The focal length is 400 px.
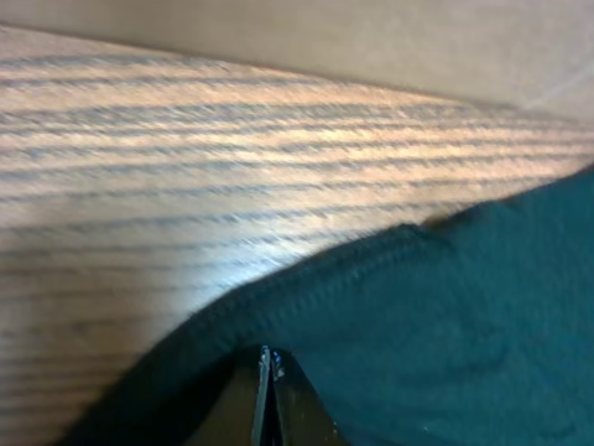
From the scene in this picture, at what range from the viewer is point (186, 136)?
4.58 inches

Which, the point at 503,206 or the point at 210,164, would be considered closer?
the point at 210,164

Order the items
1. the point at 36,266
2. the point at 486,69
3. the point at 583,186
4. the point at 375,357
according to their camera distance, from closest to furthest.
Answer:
the point at 36,266 → the point at 375,357 → the point at 486,69 → the point at 583,186

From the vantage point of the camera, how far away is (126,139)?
11.0cm

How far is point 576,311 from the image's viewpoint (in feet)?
0.471

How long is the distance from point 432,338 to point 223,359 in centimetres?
6.3

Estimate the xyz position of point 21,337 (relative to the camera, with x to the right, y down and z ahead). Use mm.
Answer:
(-64, 26, 88)

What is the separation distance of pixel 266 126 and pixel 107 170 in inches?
1.94

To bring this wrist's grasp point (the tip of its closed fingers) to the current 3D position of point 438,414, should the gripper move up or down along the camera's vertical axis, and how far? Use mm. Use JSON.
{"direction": "down", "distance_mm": 21}

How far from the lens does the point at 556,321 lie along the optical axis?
14.0 cm

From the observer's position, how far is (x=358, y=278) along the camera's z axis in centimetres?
11.6

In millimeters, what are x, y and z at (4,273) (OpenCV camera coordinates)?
(-70, 12, 91)

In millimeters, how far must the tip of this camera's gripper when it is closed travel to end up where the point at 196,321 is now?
22

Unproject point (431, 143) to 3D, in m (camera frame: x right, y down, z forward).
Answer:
(0.047, -0.028, 0.146)

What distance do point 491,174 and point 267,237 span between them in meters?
0.090

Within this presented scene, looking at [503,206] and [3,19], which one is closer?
[3,19]

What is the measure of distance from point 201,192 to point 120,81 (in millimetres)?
41

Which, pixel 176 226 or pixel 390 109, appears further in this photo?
pixel 390 109

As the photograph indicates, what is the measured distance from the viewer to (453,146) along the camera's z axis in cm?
14.9

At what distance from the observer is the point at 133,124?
0.112m

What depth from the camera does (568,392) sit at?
135mm

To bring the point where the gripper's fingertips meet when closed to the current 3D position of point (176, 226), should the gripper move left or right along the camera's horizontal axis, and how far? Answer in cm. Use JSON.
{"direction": "left", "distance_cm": 2.6}

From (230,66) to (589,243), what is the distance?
144 millimetres

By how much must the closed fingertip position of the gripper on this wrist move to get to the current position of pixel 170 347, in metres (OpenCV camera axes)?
(-0.024, -0.003, 0.002)

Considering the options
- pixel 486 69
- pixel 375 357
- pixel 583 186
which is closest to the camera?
pixel 375 357

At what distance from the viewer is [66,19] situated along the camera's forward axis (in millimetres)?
105

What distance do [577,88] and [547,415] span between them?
114mm
